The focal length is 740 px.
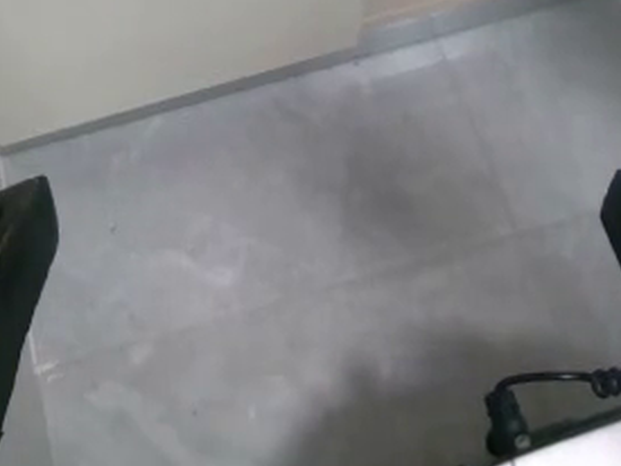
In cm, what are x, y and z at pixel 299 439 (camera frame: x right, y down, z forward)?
(-1.3, 21.7, 77.5)

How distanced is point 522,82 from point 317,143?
0.266 metres

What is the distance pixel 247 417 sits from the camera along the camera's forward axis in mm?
784

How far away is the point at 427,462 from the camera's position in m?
0.767

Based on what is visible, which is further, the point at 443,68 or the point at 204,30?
the point at 443,68

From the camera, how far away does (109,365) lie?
31.51 inches

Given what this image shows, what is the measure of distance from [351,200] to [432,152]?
115 mm

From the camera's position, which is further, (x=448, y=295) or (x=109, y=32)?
(x=448, y=295)

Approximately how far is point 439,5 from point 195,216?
1.177 feet

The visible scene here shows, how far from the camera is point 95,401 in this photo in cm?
78.6

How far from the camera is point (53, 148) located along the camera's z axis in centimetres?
86.8

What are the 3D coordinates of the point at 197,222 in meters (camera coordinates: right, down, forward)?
(-0.132, -0.012, 0.853)

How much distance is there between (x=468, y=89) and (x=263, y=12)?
32.7cm

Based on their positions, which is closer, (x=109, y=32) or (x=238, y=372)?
(x=109, y=32)

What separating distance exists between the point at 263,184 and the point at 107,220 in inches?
7.31

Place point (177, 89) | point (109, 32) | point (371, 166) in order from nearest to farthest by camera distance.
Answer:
point (109, 32) → point (177, 89) → point (371, 166)

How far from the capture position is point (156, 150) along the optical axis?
0.877m

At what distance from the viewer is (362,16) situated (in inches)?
29.78

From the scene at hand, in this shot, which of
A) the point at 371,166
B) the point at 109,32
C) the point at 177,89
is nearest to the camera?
the point at 109,32

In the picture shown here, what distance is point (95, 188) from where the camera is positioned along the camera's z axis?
0.857 meters

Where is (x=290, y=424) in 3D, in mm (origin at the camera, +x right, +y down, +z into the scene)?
(-22, 201, 781)

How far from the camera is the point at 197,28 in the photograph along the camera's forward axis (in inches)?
26.87

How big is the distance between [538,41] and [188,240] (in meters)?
0.502
